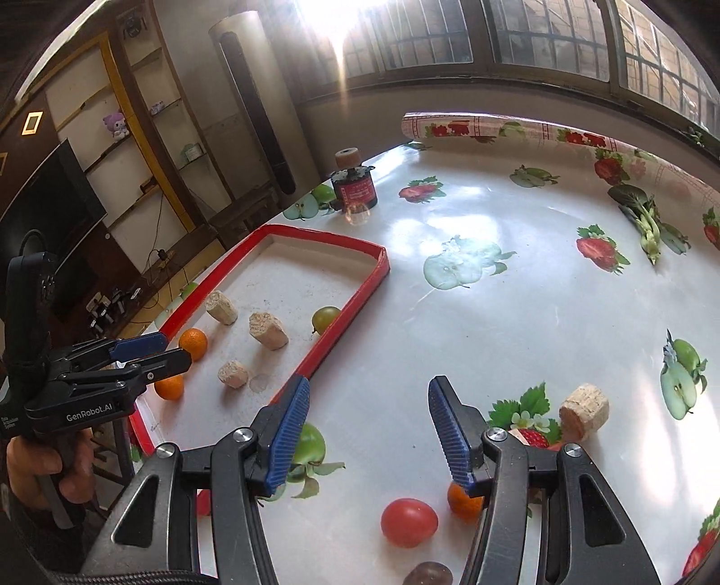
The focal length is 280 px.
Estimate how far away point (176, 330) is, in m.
0.29
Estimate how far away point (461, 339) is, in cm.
21.6
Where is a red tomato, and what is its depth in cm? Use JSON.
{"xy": [408, 520], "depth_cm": 11.8}
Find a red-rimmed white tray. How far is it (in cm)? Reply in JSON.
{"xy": [286, 271], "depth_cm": 32.5}
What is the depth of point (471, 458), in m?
0.07
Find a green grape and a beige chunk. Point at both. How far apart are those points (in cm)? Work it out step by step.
Green grape: pixel (323, 315), depth ≈ 23.6 cm
Beige chunk: pixel (266, 327), depth ≈ 23.2 cm
Gap across the image ≈ 5.2 cm
Depth gap = 23.6 - 23.2 = 0.4 cm
Total distance = sqrt(gap across the image^2 + depth gap^2) = sqrt(5.2^2 + 0.4^2) = 5.2 cm
